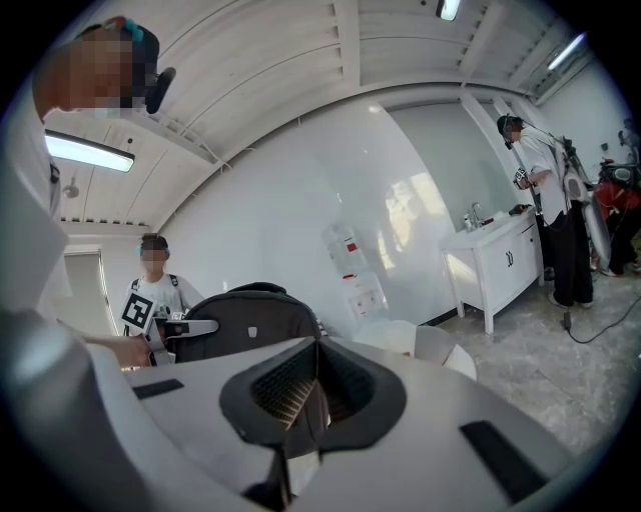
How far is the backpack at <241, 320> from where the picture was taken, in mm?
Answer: about 287 millimeters
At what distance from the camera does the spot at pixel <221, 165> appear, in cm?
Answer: about 151.8 centimeters
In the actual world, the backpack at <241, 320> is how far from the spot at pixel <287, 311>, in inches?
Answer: about 4.1 inches
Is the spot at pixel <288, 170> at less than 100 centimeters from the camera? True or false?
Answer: false
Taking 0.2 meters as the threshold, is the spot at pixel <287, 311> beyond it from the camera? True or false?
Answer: true
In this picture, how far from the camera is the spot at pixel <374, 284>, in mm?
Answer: about 1074 millimeters
